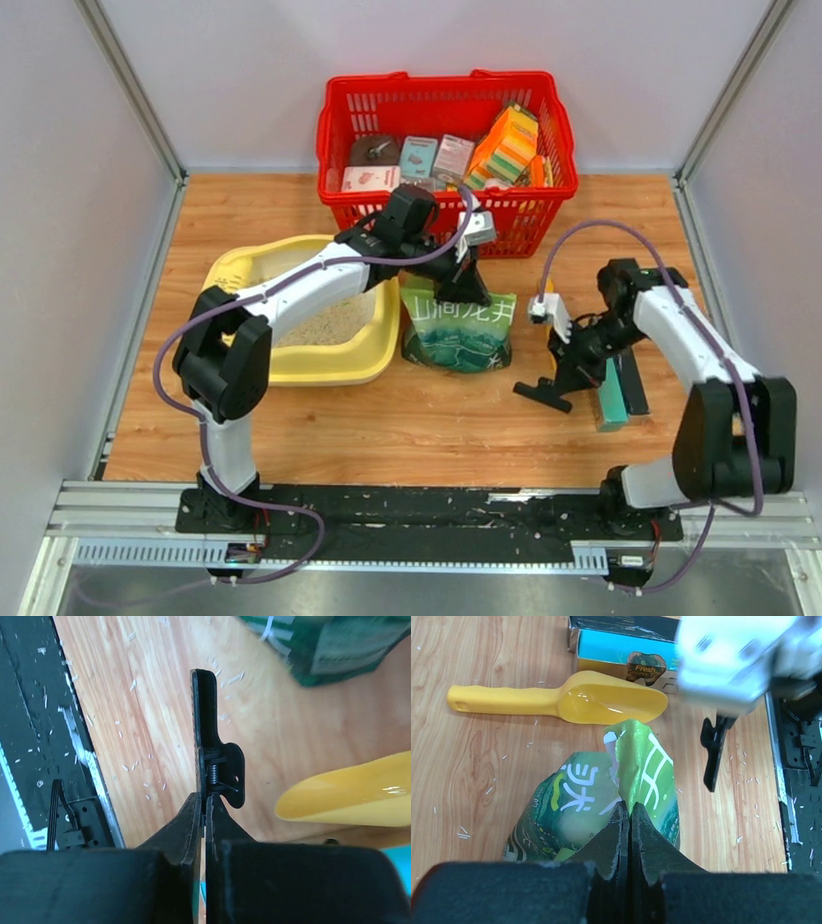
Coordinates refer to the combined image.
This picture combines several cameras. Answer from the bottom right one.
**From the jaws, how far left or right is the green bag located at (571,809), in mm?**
For the green bag located at (571,809): 35 millimetres to the left.

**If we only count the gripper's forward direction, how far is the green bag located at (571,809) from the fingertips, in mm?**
Something like 11 millimetres.

